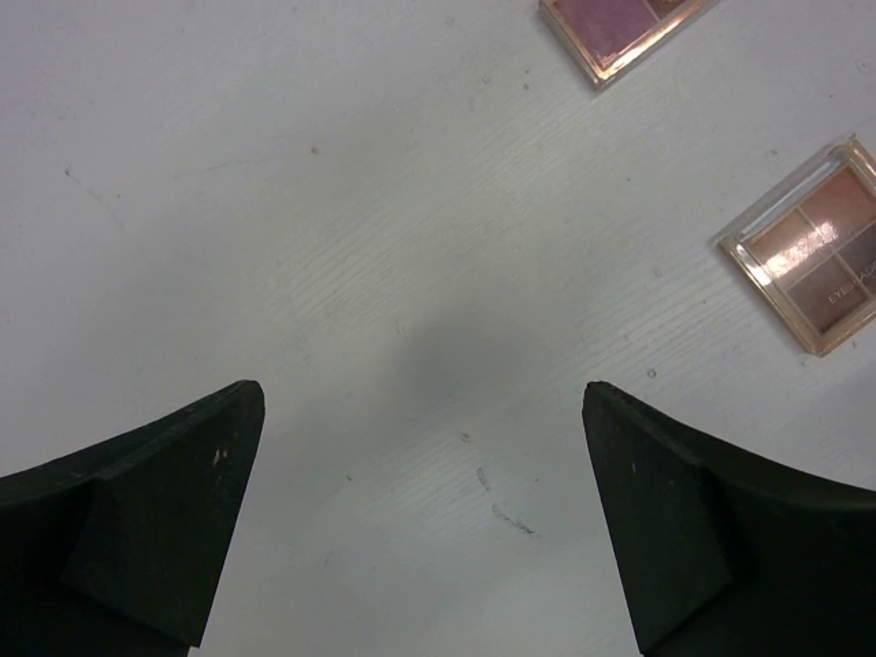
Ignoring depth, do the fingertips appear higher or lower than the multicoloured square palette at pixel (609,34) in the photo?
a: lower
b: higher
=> a
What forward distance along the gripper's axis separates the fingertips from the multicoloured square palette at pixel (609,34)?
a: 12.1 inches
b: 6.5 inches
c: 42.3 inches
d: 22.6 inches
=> b
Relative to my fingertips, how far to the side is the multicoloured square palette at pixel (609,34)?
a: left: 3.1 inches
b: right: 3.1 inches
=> b
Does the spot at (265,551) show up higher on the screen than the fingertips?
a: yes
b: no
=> b
